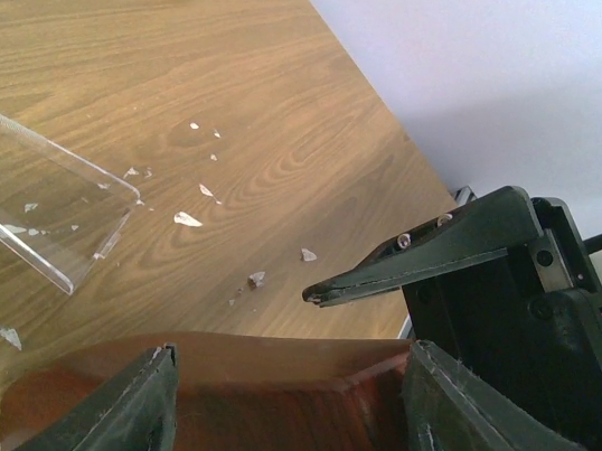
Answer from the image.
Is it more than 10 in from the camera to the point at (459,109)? yes
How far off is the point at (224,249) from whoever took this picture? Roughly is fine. I'd estimate 13 in.
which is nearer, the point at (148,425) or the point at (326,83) The point at (148,425) is nearer.
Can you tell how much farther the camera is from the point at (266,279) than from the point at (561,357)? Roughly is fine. The gap is 8 in.
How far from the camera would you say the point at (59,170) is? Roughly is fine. 11 in.
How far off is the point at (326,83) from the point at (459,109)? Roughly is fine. 9 in
